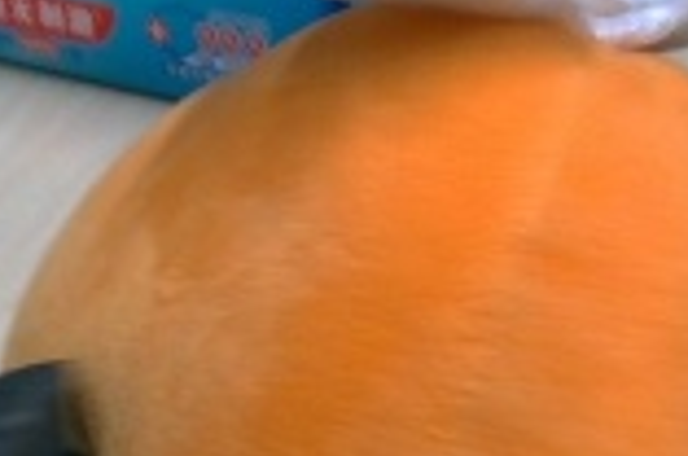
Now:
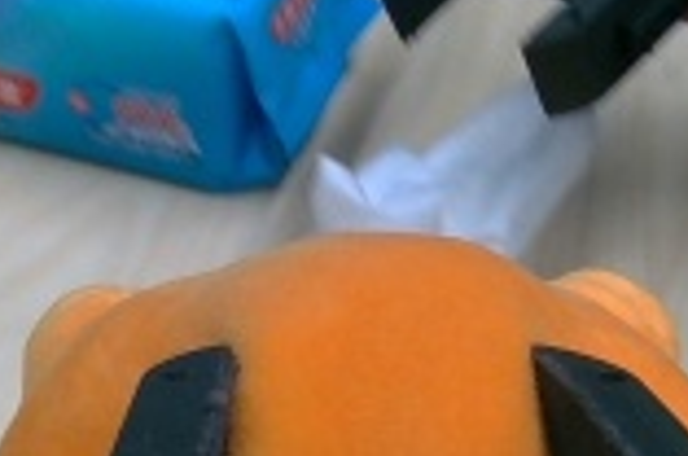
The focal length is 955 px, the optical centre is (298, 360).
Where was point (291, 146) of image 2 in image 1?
hidden
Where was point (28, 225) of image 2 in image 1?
[105, 163]
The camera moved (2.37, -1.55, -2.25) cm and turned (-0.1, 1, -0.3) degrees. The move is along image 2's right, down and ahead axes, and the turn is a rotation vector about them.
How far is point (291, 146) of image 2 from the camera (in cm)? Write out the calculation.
Same point in image 1: hidden, so can't triangulate
Depth by eye ≈ 30.2 cm
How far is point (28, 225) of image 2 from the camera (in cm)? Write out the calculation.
Same point in image 1: (105, 163)
Lens distortion: small
Corrected for the turn = (105, 163) rotated by (0.1, -1, 0.3) degrees = (89, 159)
Disparity in y = 159 - 225 = -66 px
Pixels from centre = 159 - 360 = -201 px
Depth = (focal length · move down - pixels from centre · move ahead) / disparity = (955 · (-1.55) - (-201) · (-2.25)) / (-66) = (-1480.25 - 452.25) / (-66) = -1932.5 / (-66) = 29.3 cm
